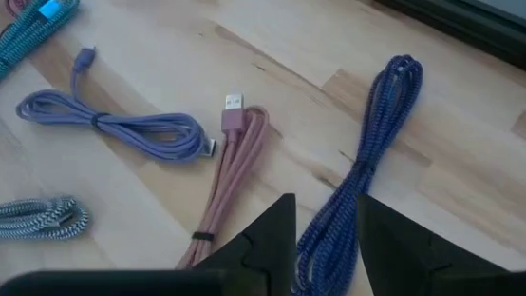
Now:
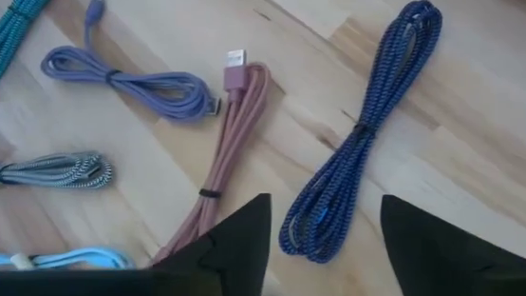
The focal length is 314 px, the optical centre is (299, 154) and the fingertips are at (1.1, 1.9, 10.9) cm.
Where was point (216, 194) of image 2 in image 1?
[211, 237]
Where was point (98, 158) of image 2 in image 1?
[73, 203]
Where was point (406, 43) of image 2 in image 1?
[395, 91]
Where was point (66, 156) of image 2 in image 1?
[38, 201]
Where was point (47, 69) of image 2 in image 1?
[24, 112]
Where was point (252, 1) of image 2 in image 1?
[247, 55]
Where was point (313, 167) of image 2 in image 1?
[315, 205]
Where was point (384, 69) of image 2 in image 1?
[378, 111]
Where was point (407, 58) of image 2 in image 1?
[396, 103]
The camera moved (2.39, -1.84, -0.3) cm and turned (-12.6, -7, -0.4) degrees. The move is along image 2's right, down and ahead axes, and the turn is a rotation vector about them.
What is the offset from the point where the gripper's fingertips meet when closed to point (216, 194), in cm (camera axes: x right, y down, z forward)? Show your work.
Same point in image 1: (211, 237)
Lens distortion: small
Corrected for the turn = (211, 237) rotated by (12.6, 7, 0.4) degrees = (253, 164)
Parallax in x = 253 - 216 = 37 px
Pixels from centre = 253 - 299 = -46 px
Depth = (focal length × move right - pixels from centre × move ahead) / parallax = (314 × 2.39 - (-46) × (-0.3)) / 37 = (750.46 - 13.8) / 37 = 736.66 / 37 = 19.9 cm
Right of the camera = (x - centre x) × depth / focal length = (216 - 299) × 19.9 / 314 = -5.3 cm
Down from the camera = (y - centre y) × depth / focal length = (194 - 154) × 19.9 / 314 = 2.5 cm
From the fingertips = (right, down, depth) - fingertips = (-5.3, 2.5, 19.9) - (1.1, 1.9, 10.9) = (-6.4, 0.6, 9.0) cm
Between the fingers? no
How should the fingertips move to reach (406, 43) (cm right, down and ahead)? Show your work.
Same point in image 1: (395, 91)
Lens distortion: small
Corrected for the turn = (395, 91) rotated by (12.6, 7, 0.4) degrees = (449, 10)
Parallax in x = 449 - 406 = 43 px
Pixels from centre = 449 - 299 = 150 px
Depth = (focal length × move right - pixels from centre × move ahead) / parallax = (314 × 2.39 - 150 × (-0.3)) / 43 = (750.46 - (-45)) / 43 = 795.46 / 43 = 18.5 cm
Right of the camera = (x - centre x) × depth / focal length = (406 - 299) × 18.5 / 314 = 6.3 cm
Down from the camera = (y - centre y) × depth / focal length = (43 - 154) × 18.5 / 314 = -6.5 cm
From the fingertips = (right, down, depth) - fingertips = (6.3, -6.5, 18.5) - (1.1, 1.9, 10.9) = (5.2, -8.4, 7.6) cm
Between the fingers? no
